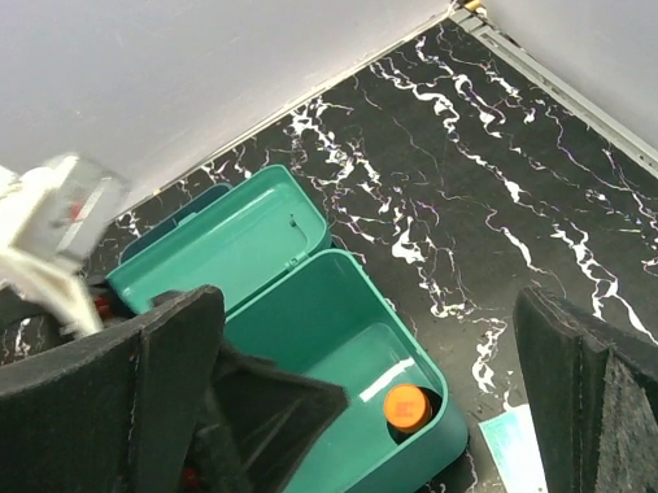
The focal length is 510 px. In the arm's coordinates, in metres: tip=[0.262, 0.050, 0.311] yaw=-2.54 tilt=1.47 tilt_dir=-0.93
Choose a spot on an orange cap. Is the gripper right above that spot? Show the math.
Orange cap: pixel (408, 409)
Spot straight below the gripper: (497, 465)
Error right in the picture ≈ -0.043 m
Error up in the picture ≈ 0.021 m
Picture right, in the arm's axes = (cos(yaw), sin(yaw)) = (cos(-2.54), sin(-2.54)) = (-0.824, -0.566)
Picture up, in the arm's axes = (-sin(yaw), cos(yaw)) = (0.566, -0.824)
Move = error right × picture right + error up × picture up = -0.043 × (-0.824, -0.566) + 0.021 × (0.566, -0.824) = (0.047, 0.007) m
Target = tip + move = (0.262, 0.050) + (0.047, 0.007) = (0.309, 0.057) m
Distance to move = √(0.047² + 0.007²) = 0.048 m
Lined up (within 0.02 m)? 0.048 ≥ 0.02, so no
